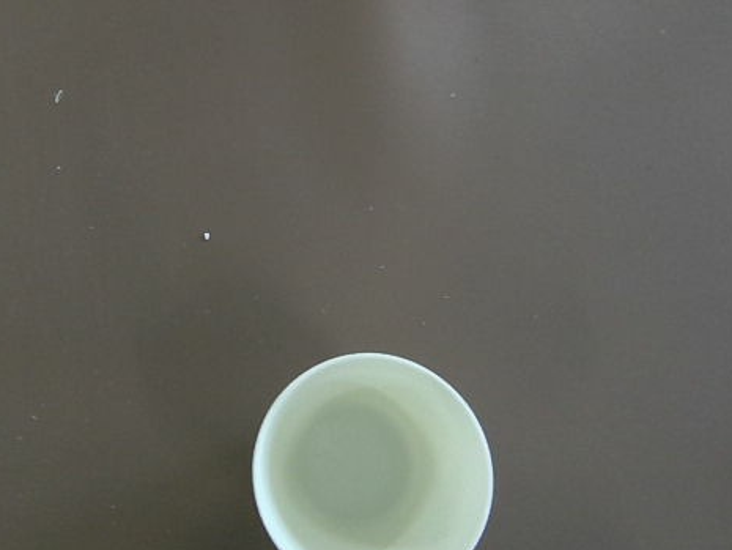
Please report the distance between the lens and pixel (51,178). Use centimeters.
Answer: 33.1 centimetres
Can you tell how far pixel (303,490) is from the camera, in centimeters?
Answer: 31.1 centimetres
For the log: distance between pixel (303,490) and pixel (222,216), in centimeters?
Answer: 12.7 centimetres
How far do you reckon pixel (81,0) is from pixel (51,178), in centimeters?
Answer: 9.4 centimetres
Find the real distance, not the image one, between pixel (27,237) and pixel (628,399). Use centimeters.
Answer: 28.0 centimetres
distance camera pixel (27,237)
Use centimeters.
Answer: 32.4 centimetres
